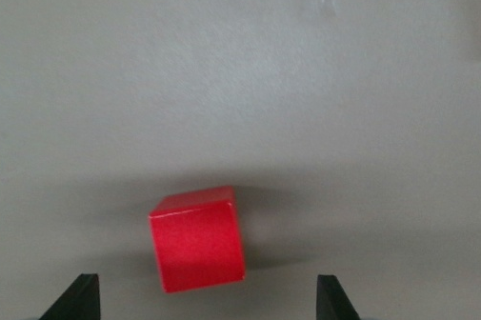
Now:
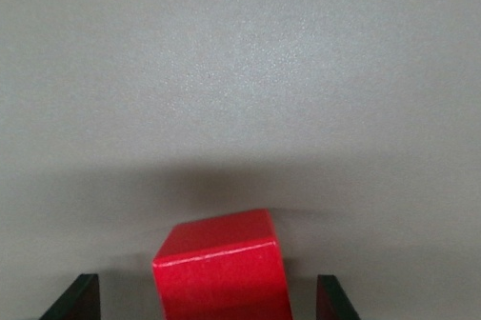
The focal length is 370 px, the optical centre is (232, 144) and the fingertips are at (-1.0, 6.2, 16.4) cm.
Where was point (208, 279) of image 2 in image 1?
[186, 227]
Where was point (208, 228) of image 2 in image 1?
[187, 196]
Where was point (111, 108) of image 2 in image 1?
[120, 111]
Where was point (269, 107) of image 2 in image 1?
[233, 112]
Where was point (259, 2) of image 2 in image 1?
[228, 37]
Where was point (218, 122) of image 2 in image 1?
[197, 123]
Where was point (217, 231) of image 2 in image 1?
[194, 198]
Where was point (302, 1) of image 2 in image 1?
[259, 38]
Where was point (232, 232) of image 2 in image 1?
[204, 198]
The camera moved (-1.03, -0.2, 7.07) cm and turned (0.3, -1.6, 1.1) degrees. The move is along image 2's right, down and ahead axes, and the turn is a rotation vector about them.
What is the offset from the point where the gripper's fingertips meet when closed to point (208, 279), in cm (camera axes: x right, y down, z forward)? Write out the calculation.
In image 1: (186, 227)
Lens distortion: small
With the camera's turn undone = (186, 227) rotated by (-0.3, 1.6, -1.1) degrees = (198, 230)
Parallax in y = 230 − 279 = -49 px
Pixels from centre = 230 − 144 = 86 px
Depth = (focal length × move down − pixels from centre × move ahead) / parallax = (370 × (-0.2) − 86 × 7.07) / (-49) = (-74 − 608.02) / (-49) = -682.02 / (-49) = 13.9 cm
Right of the camera = (x − centre x) × depth / focal length = (208 − 232) × 13.9 / 370 = -0.9 cm
Down from the camera = (y − centre y) × depth / focal length = (279 − 144) × 13.9 / 370 = 5.1 cm
Offset = (right, down, depth) − fingertips = (-0.9, 5.1, 13.9) − (-1.0, 6.2, 16.4) = (0.1, -1.1, -2.5) cm
Between the fingers? maybe
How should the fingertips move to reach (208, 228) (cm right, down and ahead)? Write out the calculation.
In image 1: (187, 196)
Lens distortion: small
With the camera's turn undone = (187, 196) rotated by (-0.3, 1.6, -1.1) degrees = (198, 199)
Parallax in y = 199 − 228 = -29 px
Pixels from centre = 199 − 144 = 55 px
Depth = (focal length × move down − pixels from centre × move ahead) / parallax = (370 × (-0.2) − 55 × 7.07) / (-29) = (-74 − 388.85) / (-29) = -462.85 / (-29) = 16.0 cm
Right of the camera = (x − centre x) × depth / focal length = (208 − 232) × 16.0 / 370 = -1.0 cm
Down from the camera = (y − centre y) × depth / focal length = (228 − 144) × 16.0 / 370 = 3.6 cm
Offset = (right, down, depth) − fingertips = (-1.0, 3.6, 16.0) − (-1.0, 6.2, 16.4) = (0.0, -2.6, -0.4) cm
Between the fingers? no
